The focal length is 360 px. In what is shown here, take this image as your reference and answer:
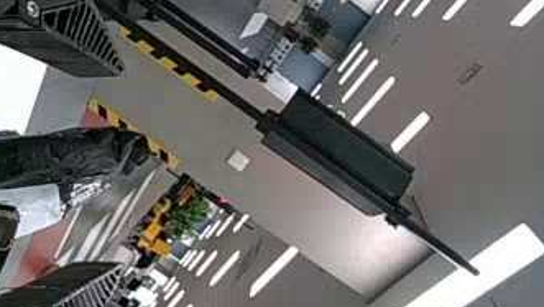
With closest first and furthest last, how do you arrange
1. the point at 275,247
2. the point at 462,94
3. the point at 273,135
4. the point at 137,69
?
the point at 273,135 → the point at 137,69 → the point at 462,94 → the point at 275,247

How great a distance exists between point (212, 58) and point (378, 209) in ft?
4.947

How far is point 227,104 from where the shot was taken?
2342 mm

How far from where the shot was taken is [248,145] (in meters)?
2.426

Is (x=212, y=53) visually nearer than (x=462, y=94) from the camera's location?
Yes

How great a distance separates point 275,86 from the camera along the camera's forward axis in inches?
489.91

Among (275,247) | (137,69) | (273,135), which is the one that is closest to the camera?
(273,135)

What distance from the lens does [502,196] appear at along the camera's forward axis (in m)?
2.375

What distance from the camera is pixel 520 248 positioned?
1977 millimetres

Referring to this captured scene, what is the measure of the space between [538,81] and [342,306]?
7.760 feet

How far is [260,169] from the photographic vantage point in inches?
97.38

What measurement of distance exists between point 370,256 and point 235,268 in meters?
4.359

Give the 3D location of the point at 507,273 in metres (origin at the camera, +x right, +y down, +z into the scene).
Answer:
(1.256, 0.646, 1.944)

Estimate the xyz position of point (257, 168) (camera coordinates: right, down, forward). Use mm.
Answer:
(-106, 104, 2473)

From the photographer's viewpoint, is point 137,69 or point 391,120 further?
point 391,120

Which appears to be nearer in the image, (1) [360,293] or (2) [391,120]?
(1) [360,293]

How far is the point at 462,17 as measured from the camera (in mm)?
5199

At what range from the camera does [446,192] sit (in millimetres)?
2931

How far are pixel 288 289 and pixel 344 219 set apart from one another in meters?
2.167

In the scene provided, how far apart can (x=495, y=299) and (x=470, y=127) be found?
1767 millimetres

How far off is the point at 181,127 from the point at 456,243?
6.690ft

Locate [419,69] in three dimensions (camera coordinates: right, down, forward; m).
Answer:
(2.137, -1.214, 5.343)

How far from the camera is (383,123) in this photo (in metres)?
5.204
